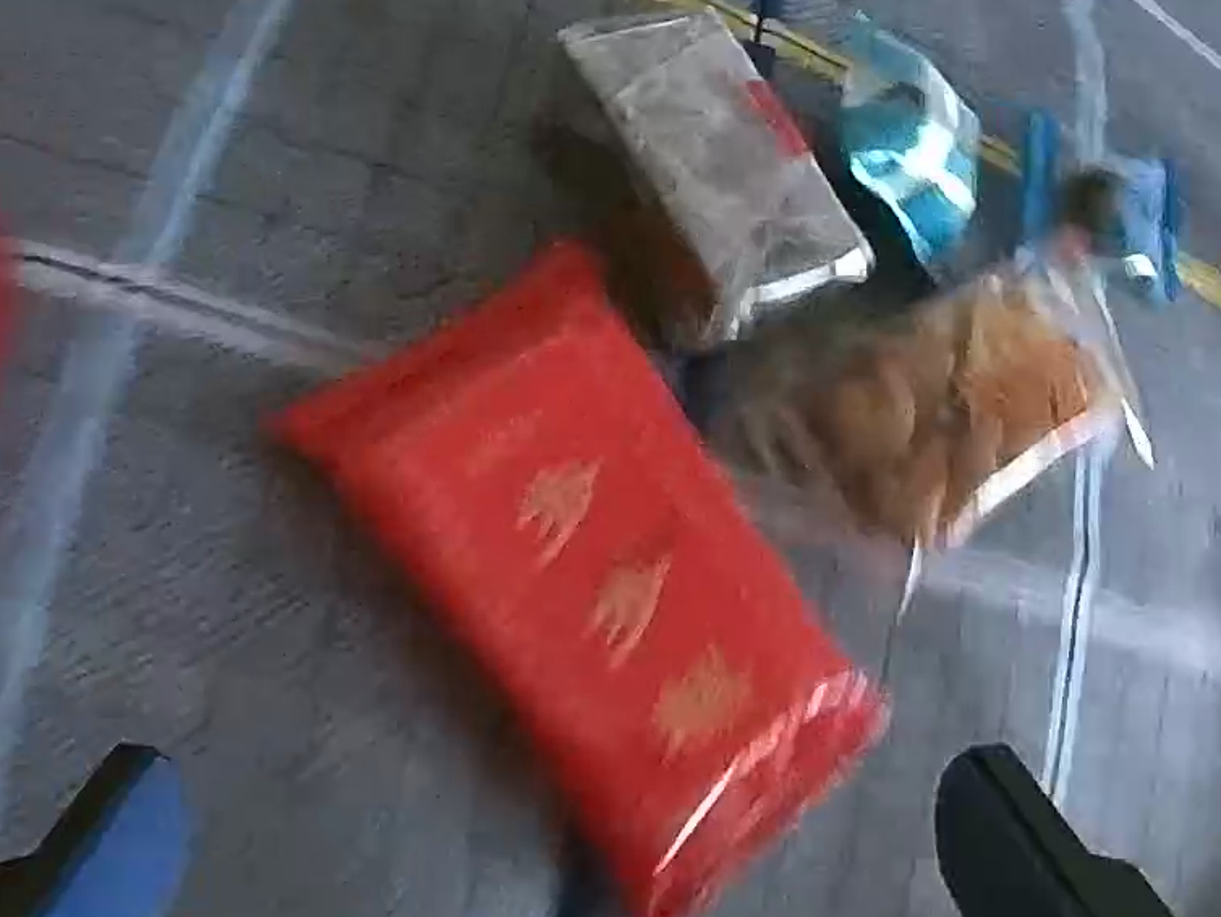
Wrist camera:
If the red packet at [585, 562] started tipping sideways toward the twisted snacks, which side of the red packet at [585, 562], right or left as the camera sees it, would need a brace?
right
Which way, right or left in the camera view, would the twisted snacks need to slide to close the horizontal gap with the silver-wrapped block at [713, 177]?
left
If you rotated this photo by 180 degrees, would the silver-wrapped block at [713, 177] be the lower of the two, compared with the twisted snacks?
yes
